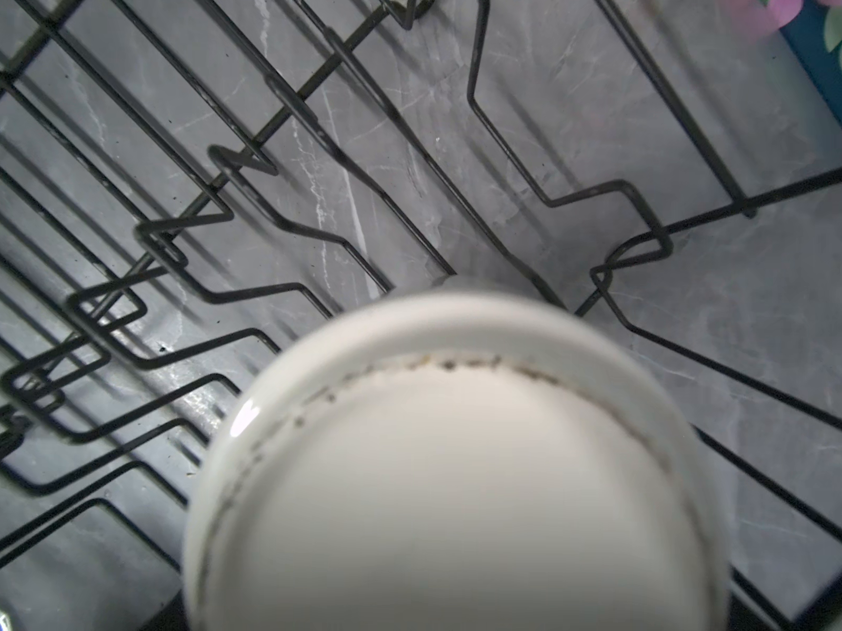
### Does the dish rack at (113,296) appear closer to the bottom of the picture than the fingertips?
No.

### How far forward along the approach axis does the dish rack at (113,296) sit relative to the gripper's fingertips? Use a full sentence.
Only counting the approach direction, the dish rack at (113,296) is forward of the fingertip plane by 0.088 m.

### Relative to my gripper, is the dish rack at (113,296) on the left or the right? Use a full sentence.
To bring the tool in line with the dish rack at (113,296), nudge it left.

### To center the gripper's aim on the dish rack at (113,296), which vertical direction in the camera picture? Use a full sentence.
In the wrist camera frame, the gripper points at the dish rack at (113,296) by going up.

